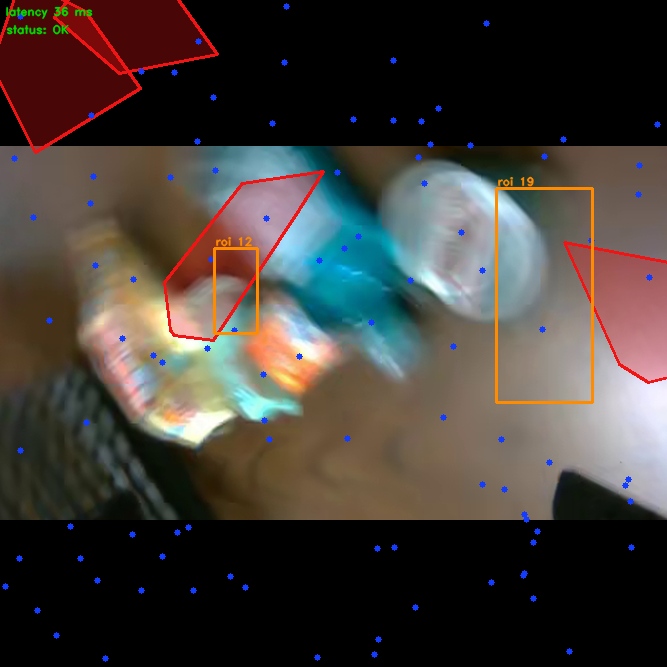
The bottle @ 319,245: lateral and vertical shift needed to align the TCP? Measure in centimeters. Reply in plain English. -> Needs 1.2 cm to the left and 4.0 cm up to point at the bottle @ 319,245.
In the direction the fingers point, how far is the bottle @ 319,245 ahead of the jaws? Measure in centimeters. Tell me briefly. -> Roughly 15.8 cm.
